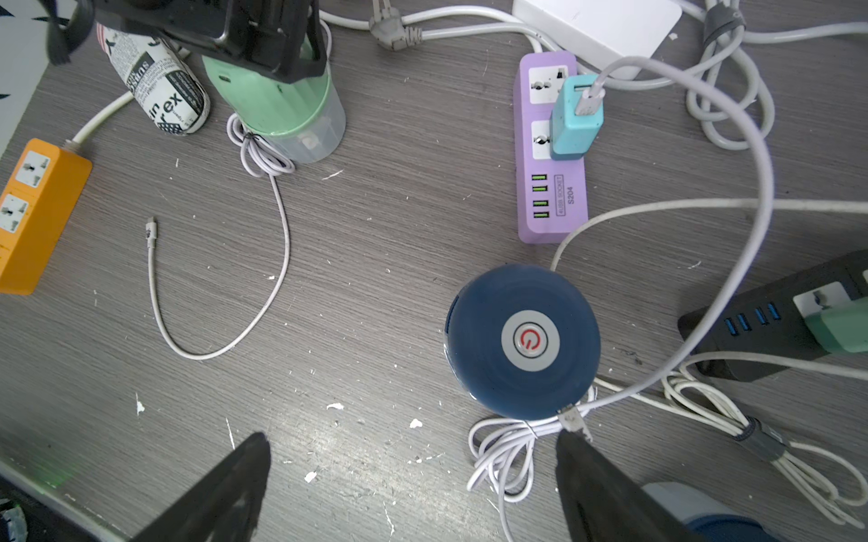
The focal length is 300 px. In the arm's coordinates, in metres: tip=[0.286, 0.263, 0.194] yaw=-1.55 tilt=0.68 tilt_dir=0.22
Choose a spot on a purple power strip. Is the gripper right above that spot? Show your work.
Purple power strip: at (552, 202)
Spot straight below the gripper: (452, 378)
Gap right in the picture ≈ 0.086 m
Gap up in the picture ≈ 0.137 m
Picture right, in the arm's axes = (cos(yaw), sin(yaw)) = (cos(-1.55), sin(-1.55)) = (0.021, -1.000)
Picture up, in the arm's axes = (-sin(yaw), cos(yaw)) = (1.000, 0.021)
Move = gap right · picture right + gap up · picture up = 0.086 · (0.021, -1.000) + 0.137 · (1.000, 0.021) = (0.139, -0.083) m
Target = tip + move = (0.286, 0.263) + (0.139, -0.083) = (0.425, 0.180) m
Distance to move = √(0.139² + (-0.083)²) = 0.162 m
Lined up (within 0.02 m)? 0.162 ≥ 0.02, so no
